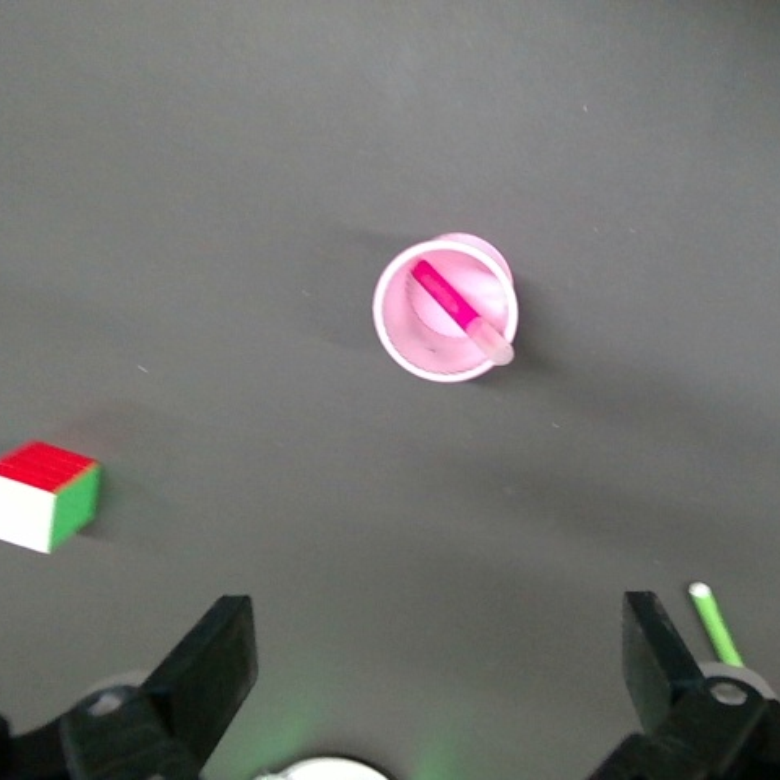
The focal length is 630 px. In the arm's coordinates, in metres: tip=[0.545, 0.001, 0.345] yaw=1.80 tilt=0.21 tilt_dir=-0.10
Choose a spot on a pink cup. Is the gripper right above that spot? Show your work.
Pink cup: pixel (420, 333)
Spot straight below the gripper: (498, 349)
Error right in the picture ≈ -0.056 m
Error up in the picture ≈ 0.019 m
Picture right, in the arm's axes = (cos(yaw), sin(yaw)) = (cos(1.80), sin(1.80)) = (-0.227, 0.974)
Picture up, in the arm's axes = (-sin(yaw), cos(yaw)) = (-0.974, -0.227)
Move = error right * picture right + error up * picture up = -0.056 * (-0.227, 0.974) + 0.019 * (-0.974, -0.227) = (-0.006, -0.059) m
Goal = tip + move = (0.545, 0.001) + (-0.006, -0.059) = (0.539, -0.058) m
Length of the move = sqrt((-0.006)^2 + (-0.059)^2) = 0.059 m
Lined up (within 0.02 m)? 0.059 >= 0.02, so no
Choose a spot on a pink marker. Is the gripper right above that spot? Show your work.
Pink marker: pixel (478, 329)
Spot straight below the gripper: (498, 349)
Error right in the picture ≈ -0.011 m
Error up in the picture ≈ 0.026 m
Picture right, in the arm's axes = (cos(yaw), sin(yaw)) = (cos(1.80), sin(1.80)) = (-0.227, 0.974)
Picture up, in the arm's axes = (-sin(yaw), cos(yaw)) = (-0.974, -0.227)
Move = error right * picture right + error up * picture up = -0.011 * (-0.227, 0.974) + 0.026 * (-0.974, -0.227) = (-0.023, -0.017) m
Goal = tip + move = (0.545, 0.001) + (-0.023, -0.017) = (0.522, -0.016) m
Length of the move = sqrt((-0.023)^2 + (-0.017)^2) = 0.029 m
Lined up (within 0.02 m)? 0.029 >= 0.02, so no
